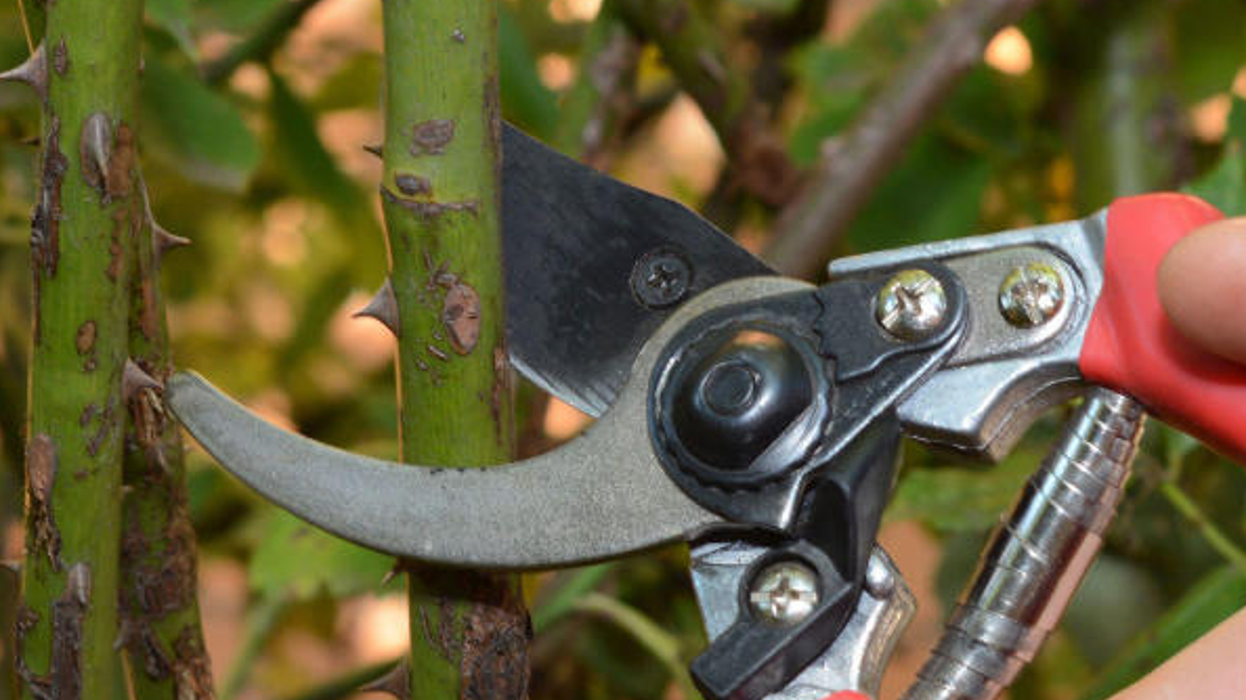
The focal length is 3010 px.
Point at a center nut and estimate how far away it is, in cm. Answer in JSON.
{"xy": [739, 399], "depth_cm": 36.2}
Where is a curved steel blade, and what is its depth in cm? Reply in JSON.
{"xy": [460, 499], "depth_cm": 33.9}
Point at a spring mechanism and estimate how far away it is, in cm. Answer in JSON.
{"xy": [1030, 566], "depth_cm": 36.6}
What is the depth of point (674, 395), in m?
0.366
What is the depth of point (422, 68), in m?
0.320
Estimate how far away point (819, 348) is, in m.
0.372
